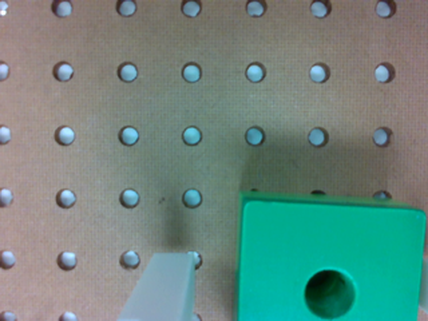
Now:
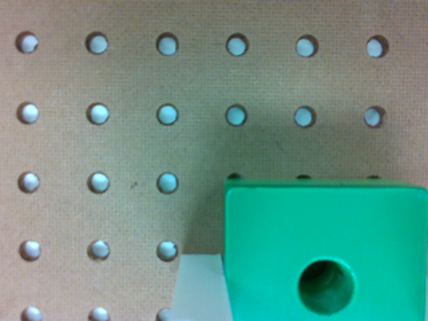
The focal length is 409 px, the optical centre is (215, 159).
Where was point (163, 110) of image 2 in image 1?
[188, 131]
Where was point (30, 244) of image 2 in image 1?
[66, 254]
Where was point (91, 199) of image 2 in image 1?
[123, 214]
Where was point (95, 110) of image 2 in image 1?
[126, 132]
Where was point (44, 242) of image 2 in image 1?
[80, 253]
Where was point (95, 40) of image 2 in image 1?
[125, 69]
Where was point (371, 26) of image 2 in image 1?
[378, 54]
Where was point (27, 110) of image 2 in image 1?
[64, 132]
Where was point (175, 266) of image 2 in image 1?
[200, 274]
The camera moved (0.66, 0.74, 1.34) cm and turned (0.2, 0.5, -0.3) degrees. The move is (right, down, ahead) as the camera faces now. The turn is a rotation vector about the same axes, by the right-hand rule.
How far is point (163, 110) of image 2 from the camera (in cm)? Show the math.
Same point in image 1: (188, 131)
Lens distortion: small
With the camera's turn undone = (188, 131) rotated by (-0.2, -0.5, 0.3) degrees = (185, 132)
Shift in x = 185 - 163 = 22 px
Pixels from centre = 185 - 215 = -30 px
Depth = (focal length * move right - pixels from centre * move ahead) / shift = (409 * 0.66 - (-30) * 1.34) / 22 = (269.94 - (-40.2)) / 22 = 310.14 / 22 = 14.1 cm
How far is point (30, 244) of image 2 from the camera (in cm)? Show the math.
Same point in image 1: (66, 254)
Lens distortion: small
With the camera's turn undone = (66, 254) rotated by (-0.2, -0.5, 0.3) degrees = (61, 255)
Shift in x = 61 - 30 = 31 px
Pixels from centre = 61 - 215 = -154 px
Depth = (focal length * move right - pixels from centre * move ahead) / shift = (409 * 0.66 - (-154) * 1.34) / 31 = (269.94 - (-206.36)) / 31 = 476.3 / 31 = 15.4 cm
